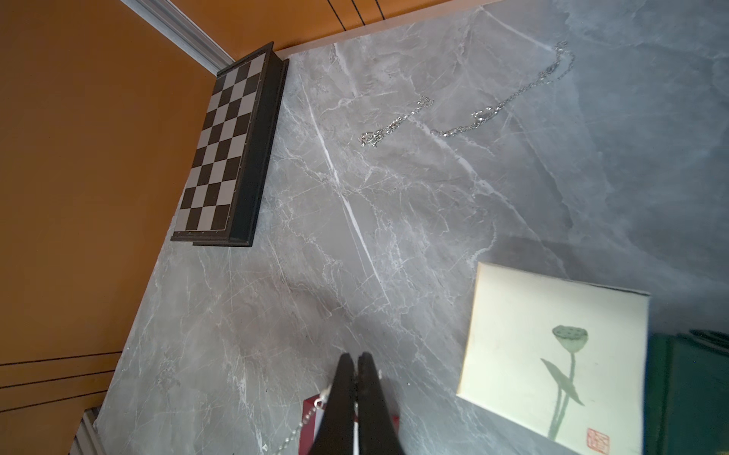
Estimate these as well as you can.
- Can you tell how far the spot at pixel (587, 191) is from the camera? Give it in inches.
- 7.7 inches, roughly.
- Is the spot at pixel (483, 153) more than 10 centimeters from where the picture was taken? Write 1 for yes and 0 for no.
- 1
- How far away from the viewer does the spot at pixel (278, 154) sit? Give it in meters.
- The camera is 0.398 meters from the spot at pixel (278, 154).
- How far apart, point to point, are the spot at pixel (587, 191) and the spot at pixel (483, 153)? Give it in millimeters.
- The distance is about 83 millimeters.
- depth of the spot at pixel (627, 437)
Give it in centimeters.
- Its depth is about 13.2 centimeters.
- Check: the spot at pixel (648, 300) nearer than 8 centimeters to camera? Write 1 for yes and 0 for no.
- 0
